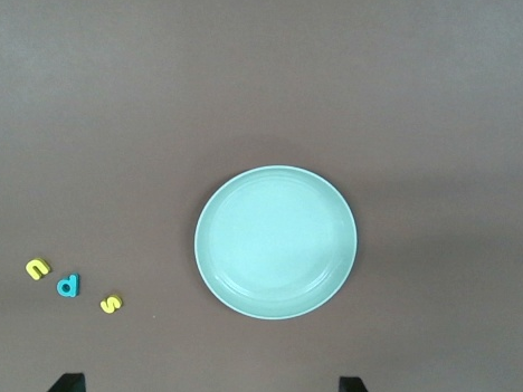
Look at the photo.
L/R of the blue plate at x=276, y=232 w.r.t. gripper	Right
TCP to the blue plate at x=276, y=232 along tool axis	39 cm
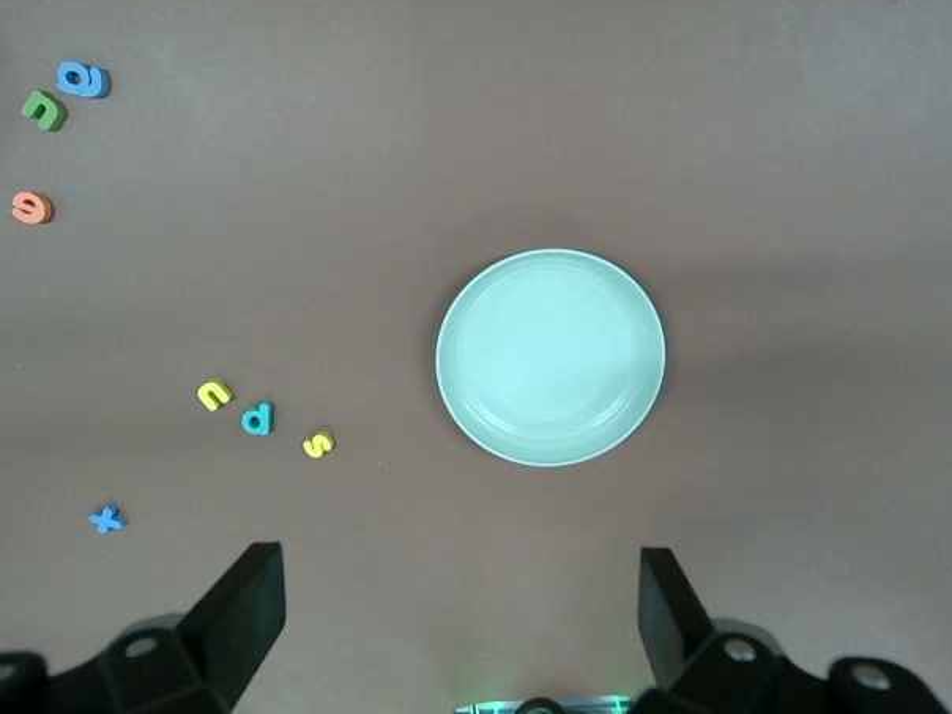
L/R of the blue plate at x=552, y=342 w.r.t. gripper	Right
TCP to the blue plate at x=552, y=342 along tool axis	39 cm
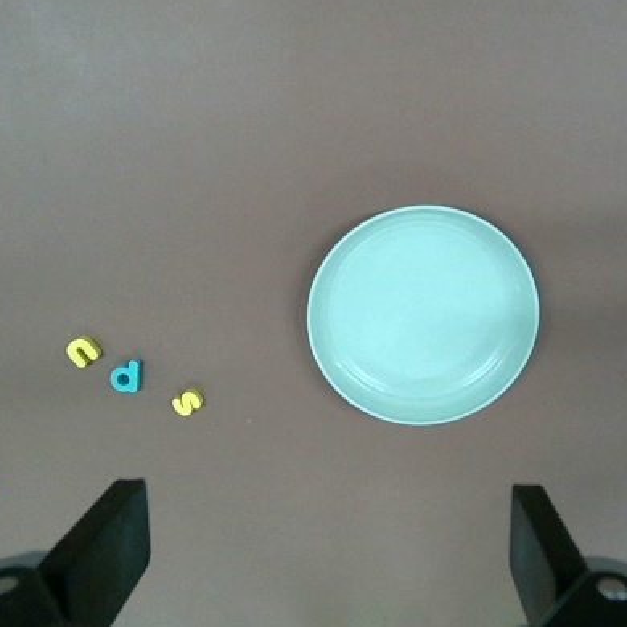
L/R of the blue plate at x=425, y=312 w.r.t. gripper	Right
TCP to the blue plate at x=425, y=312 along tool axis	39 cm
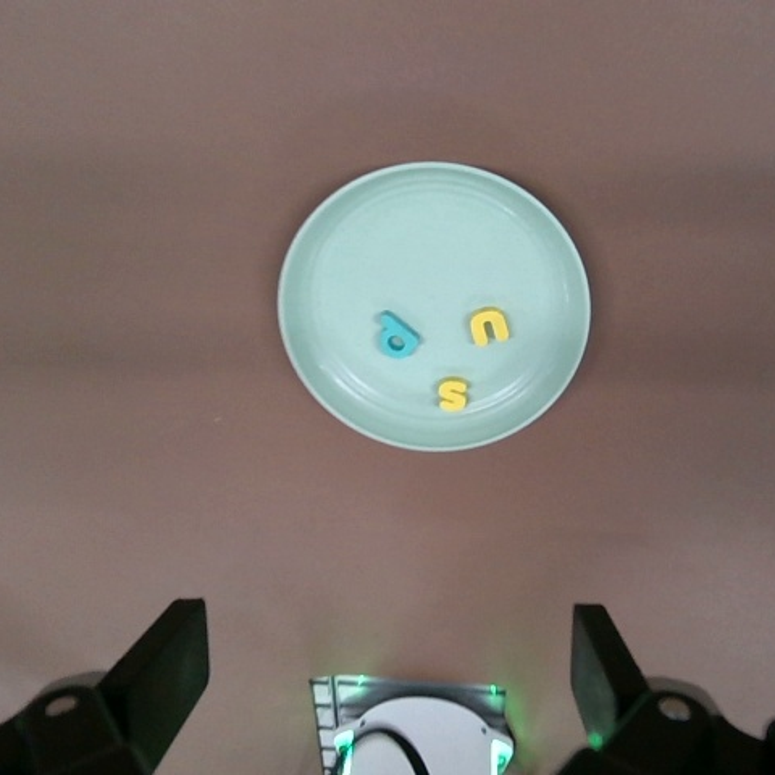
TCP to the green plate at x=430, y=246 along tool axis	25 cm
